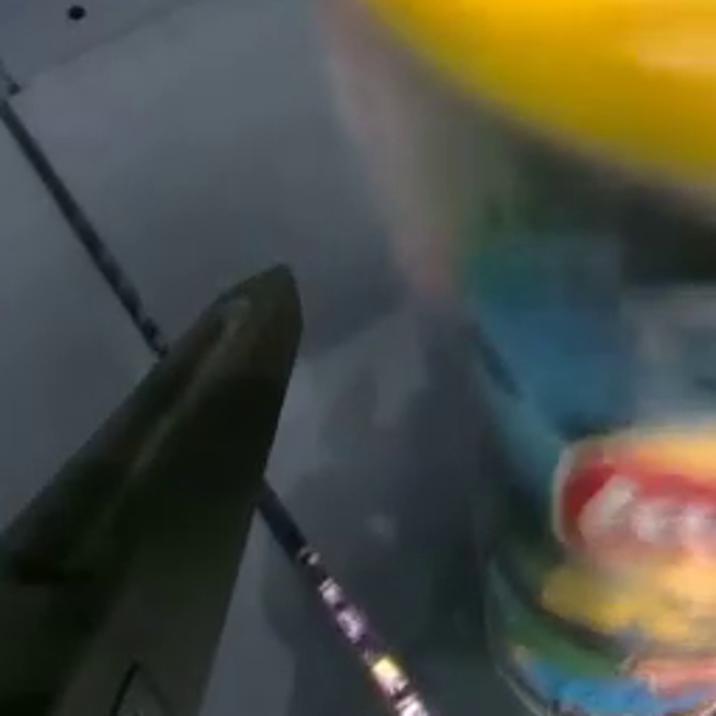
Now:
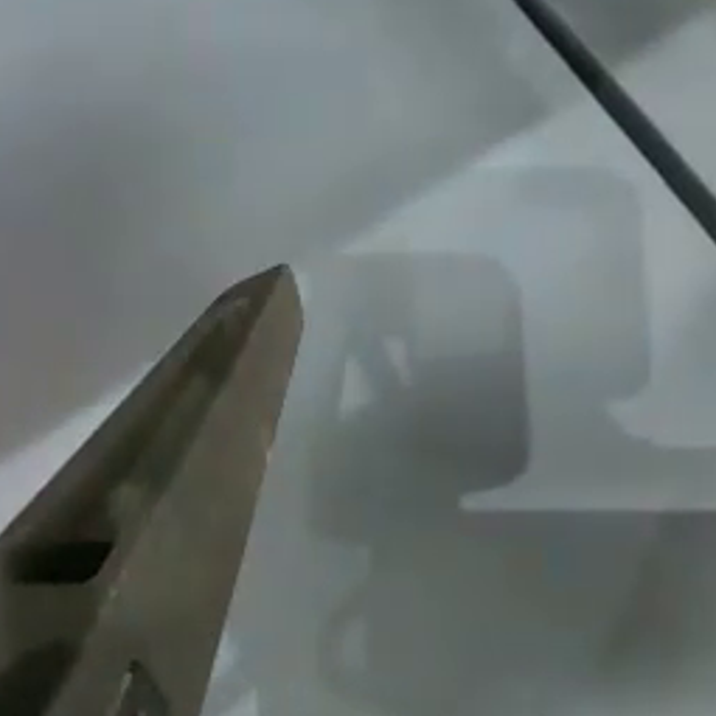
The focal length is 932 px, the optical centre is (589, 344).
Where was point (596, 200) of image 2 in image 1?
hidden
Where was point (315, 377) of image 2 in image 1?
out of view
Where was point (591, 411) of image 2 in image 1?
hidden
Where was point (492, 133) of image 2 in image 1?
hidden
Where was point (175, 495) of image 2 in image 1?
on the gripper
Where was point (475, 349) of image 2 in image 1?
hidden
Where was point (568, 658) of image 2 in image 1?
out of view
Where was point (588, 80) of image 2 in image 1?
hidden
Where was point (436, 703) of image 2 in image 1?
out of view
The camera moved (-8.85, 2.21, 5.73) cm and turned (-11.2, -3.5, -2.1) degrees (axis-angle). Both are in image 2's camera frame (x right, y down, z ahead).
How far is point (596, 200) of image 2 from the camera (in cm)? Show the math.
In image 1: hidden, so can't triangulate
Depth ≈ 18.8 cm
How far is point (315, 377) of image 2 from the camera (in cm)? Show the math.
In image 1: out of view, so can't triangulate
Depth ≈ 17.6 cm
